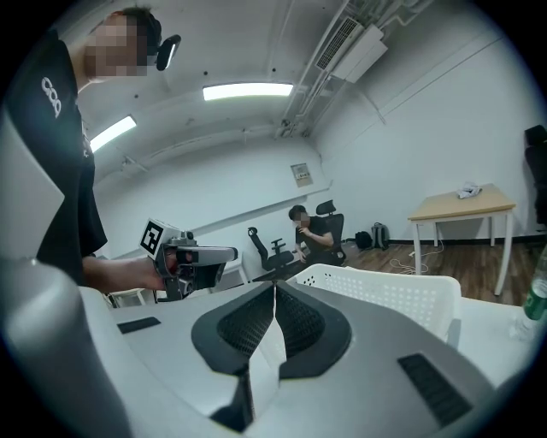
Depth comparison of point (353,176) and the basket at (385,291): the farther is point (353,176).
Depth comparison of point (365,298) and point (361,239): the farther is point (361,239).
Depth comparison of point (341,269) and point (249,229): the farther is point (249,229).
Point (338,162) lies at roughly 2.61 meters from the camera.
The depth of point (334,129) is 2.36 meters.
